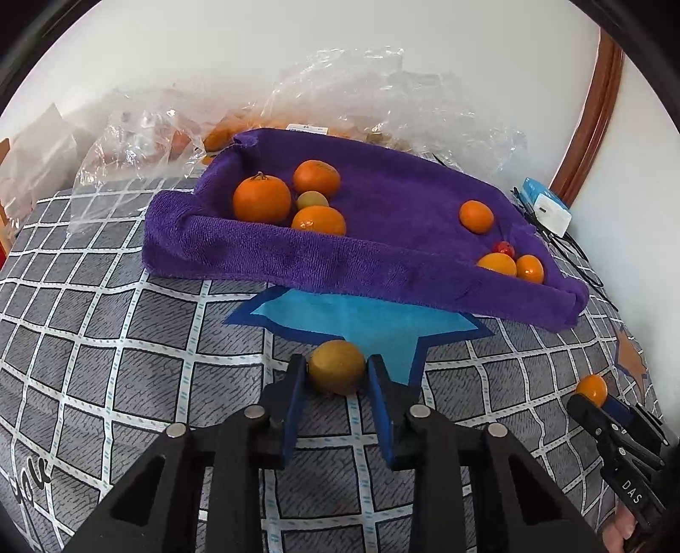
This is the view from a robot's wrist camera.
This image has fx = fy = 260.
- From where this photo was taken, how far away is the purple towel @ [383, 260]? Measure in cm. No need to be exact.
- 14 cm
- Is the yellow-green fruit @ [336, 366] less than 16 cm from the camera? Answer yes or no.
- yes
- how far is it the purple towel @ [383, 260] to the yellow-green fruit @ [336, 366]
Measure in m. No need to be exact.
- 0.07 m
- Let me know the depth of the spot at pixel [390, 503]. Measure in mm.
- 87 mm
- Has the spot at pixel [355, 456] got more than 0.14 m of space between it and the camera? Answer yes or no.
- no
